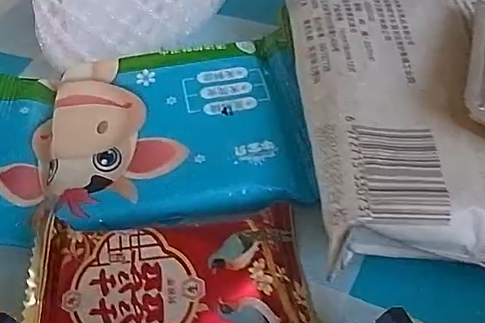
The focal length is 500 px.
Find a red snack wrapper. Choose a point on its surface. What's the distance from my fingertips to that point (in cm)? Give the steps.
Where the fingertips would meet: pixel (207, 322), depth: about 12.9 cm
Red snack wrapper: pixel (176, 306), depth: about 12.2 cm
Ahead = object depth - fingertip depth = 12.2 - 12.9 = -0.7 cm
Right of the fingertips: about -0.8 cm
Down from the fingertips: about -0.6 cm
Straight-line distance = sqrt(ahead^2 + right^2 + down^2) = sqrt((-0.7)^2 + (-0.8)^2 + (-0.6)^2) = 1.2 cm
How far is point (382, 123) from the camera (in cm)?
13.8
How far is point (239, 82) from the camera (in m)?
0.174
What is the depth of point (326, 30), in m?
0.160
